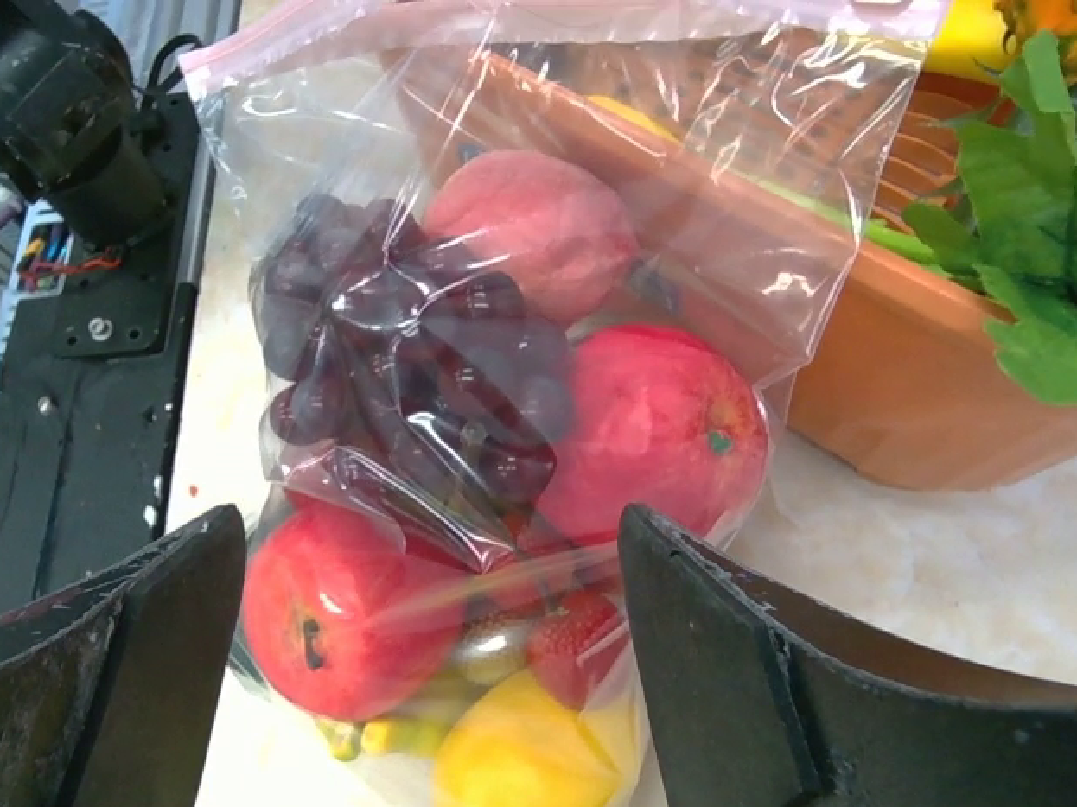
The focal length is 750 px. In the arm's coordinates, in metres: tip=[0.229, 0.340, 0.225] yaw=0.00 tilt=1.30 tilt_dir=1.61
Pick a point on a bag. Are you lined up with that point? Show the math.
Bag: at (545, 185)
Spot straight below the gripper: (477, 604)
Error right in the image ≈ 0.028 m
Error up in the image ≈ 0.119 m
Image right, in the arm's axes = (cos(yaw), sin(yaw)) = (cos(0.00), sin(0.00)) = (1.000, 0.000)
Image up, in the arm's axes = (-sin(yaw), cos(yaw)) = (0.000, 1.000)
Move = error right × image right + error up × image up = 0.028 × (1.000, 0.000) + 0.119 × (0.000, 1.000) = (0.028, 0.119) m
Goal = tip + move = (0.229, 0.340) + (0.028, 0.119) = (0.257, 0.459) m
Length of the move = √(0.028² + 0.119²) = 0.122 m
Lined up (within 0.02 m)? 0.122 ≥ 0.02, so no
